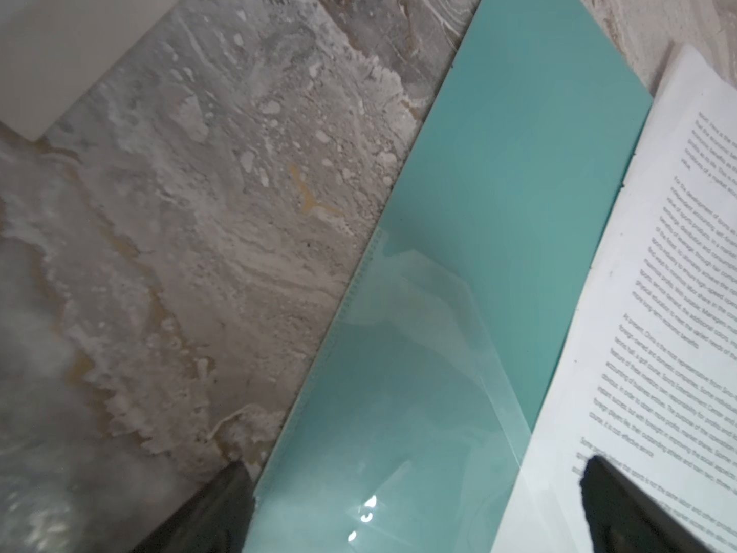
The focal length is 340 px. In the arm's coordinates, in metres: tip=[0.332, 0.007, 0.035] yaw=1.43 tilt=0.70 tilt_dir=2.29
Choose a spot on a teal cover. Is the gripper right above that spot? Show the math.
Teal cover: pixel (385, 484)
Spot straight below the gripper: (375, 443)
Offset right in the image ~ 0.004 m
Offset up in the image ~ -0.014 m
Image right, in the arm's axes = (cos(yaw), sin(yaw)) = (cos(1.43), sin(1.43)) = (0.140, 0.990)
Image up, in the arm's axes = (-sin(yaw), cos(yaw)) = (-0.990, 0.140)
Move = offset right * image right + offset up * image up = 0.004 * (0.140, 0.990) + (-0.014) * (-0.990, 0.140) = (0.014, 0.002) m
Target = tip + move = (0.332, 0.007) + (0.014, 0.002) = (0.346, 0.009) m
Distance to move = sqrt(0.014**2 + 0.002**2) = 0.014 m
Lined up (within 0.02 m)? 0.014 < 0.02, so yes
